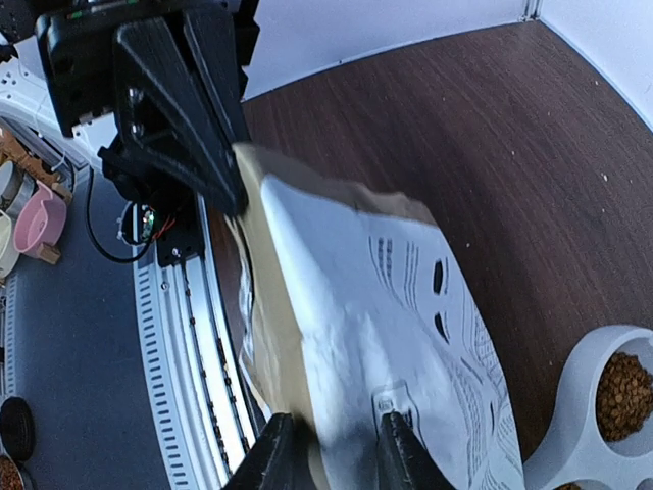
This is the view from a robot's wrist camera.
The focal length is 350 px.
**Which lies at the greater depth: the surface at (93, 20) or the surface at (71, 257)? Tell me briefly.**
The more distant is the surface at (71, 257).

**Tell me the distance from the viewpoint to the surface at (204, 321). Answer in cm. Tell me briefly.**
The depth is 38.9 cm.

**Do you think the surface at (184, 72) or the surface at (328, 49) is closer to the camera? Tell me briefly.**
It's the surface at (184, 72).

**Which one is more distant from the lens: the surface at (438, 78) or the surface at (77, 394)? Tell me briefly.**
The farther one is the surface at (438, 78).

